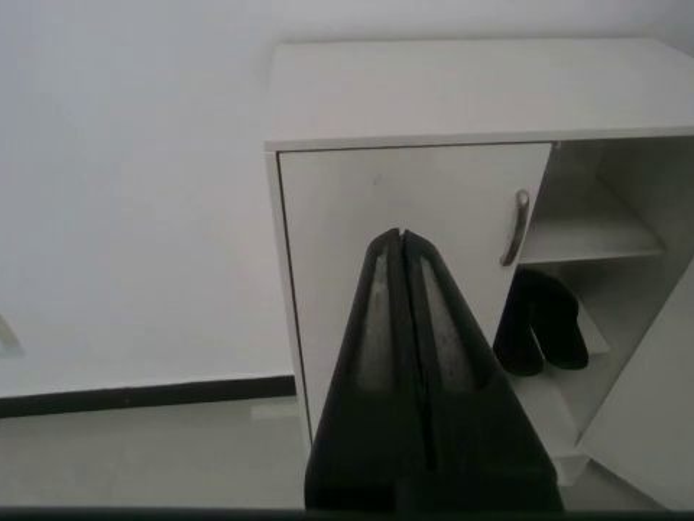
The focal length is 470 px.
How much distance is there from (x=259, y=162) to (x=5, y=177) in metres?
0.385

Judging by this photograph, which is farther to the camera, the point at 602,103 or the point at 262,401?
the point at 262,401

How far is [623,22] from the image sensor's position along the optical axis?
0.673 metres

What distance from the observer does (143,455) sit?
41.74 inches

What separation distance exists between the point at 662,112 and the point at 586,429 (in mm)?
627

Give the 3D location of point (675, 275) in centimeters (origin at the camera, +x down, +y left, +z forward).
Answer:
(2.1, -46.0, 64.2)

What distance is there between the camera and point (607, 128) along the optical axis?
0.430 metres

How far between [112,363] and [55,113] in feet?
1.870

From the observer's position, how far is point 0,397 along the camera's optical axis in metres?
1.072

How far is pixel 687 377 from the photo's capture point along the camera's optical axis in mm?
684

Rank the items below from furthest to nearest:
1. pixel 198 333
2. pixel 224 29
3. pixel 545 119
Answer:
pixel 198 333
pixel 224 29
pixel 545 119

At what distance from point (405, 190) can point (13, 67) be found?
56.4 centimetres

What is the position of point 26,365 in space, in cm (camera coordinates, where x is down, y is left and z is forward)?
(22.3, 67.9, 101.8)

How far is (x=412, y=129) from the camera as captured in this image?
42.1 cm

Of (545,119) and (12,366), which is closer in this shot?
(545,119)

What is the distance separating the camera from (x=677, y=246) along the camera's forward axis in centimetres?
63.8

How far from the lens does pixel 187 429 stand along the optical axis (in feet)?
3.609
